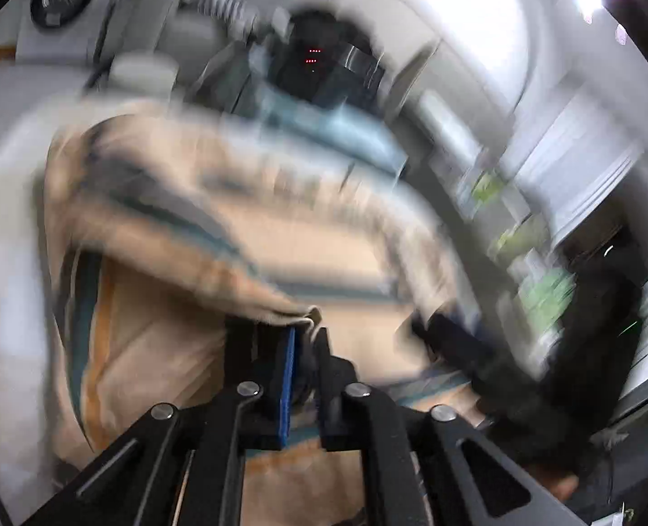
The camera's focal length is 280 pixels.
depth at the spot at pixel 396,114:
2.313 meters
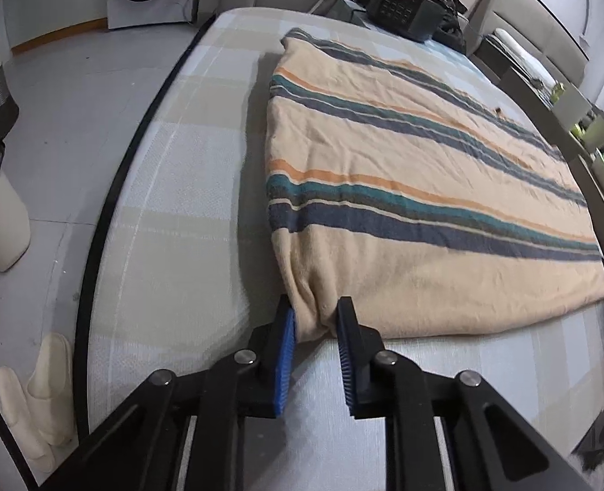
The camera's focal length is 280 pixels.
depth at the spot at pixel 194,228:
0.137 meters
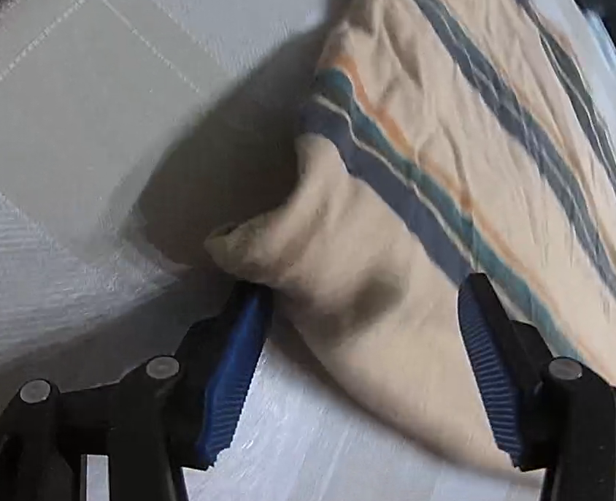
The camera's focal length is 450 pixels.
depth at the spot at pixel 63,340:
0.093 meters
